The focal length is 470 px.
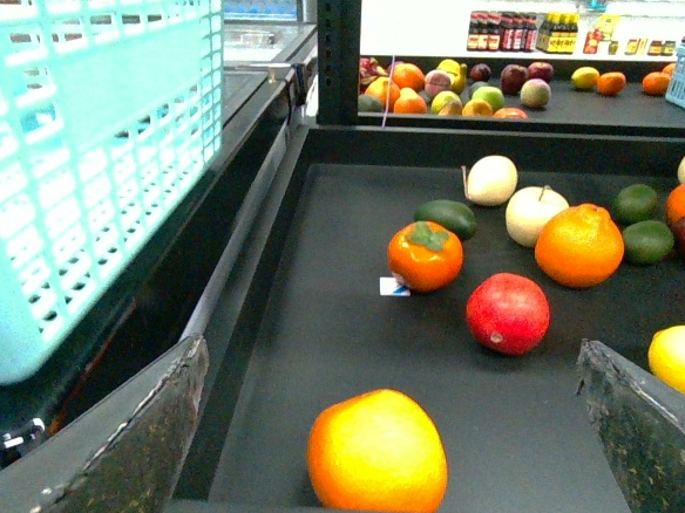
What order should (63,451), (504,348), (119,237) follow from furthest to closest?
(504,348) → (119,237) → (63,451)

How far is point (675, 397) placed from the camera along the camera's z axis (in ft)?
0.258

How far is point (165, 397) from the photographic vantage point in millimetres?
82

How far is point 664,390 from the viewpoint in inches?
3.16

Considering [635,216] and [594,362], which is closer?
[594,362]

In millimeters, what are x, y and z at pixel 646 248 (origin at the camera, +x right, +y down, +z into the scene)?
(408, -10, 615)

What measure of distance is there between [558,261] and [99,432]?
0.587m

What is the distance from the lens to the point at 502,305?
471mm

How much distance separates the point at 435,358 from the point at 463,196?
38.8 cm

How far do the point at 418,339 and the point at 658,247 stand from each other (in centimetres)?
36.3

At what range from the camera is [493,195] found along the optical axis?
2.462 feet

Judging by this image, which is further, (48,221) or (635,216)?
(635,216)

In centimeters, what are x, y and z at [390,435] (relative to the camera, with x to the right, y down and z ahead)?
(3.3, 12.3, 32.1)

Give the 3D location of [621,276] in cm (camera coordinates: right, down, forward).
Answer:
(37.3, 2.7, 61.6)

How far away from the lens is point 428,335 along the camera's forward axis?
0.529 meters

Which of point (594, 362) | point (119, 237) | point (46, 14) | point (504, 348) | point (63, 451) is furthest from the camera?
point (504, 348)

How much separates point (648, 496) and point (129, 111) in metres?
0.314

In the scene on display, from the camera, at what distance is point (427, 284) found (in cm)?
56.2

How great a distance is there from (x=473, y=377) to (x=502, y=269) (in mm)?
205

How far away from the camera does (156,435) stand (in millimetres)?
80

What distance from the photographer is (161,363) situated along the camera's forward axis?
86 mm

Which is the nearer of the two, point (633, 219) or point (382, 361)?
point (382, 361)

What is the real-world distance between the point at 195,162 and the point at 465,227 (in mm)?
377
